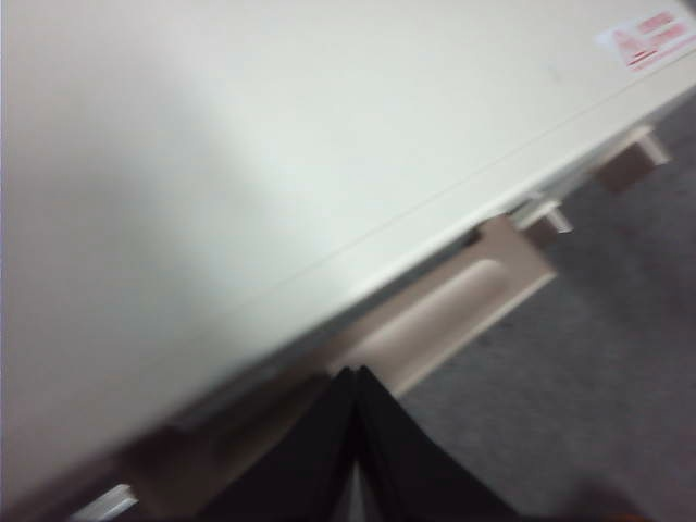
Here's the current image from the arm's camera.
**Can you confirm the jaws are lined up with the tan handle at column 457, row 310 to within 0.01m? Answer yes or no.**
no

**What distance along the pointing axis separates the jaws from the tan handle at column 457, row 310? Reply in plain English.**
Projected onto the approach axis, the distance from the fingertips to the tan handle at column 457, row 310 comes to 2.6cm.

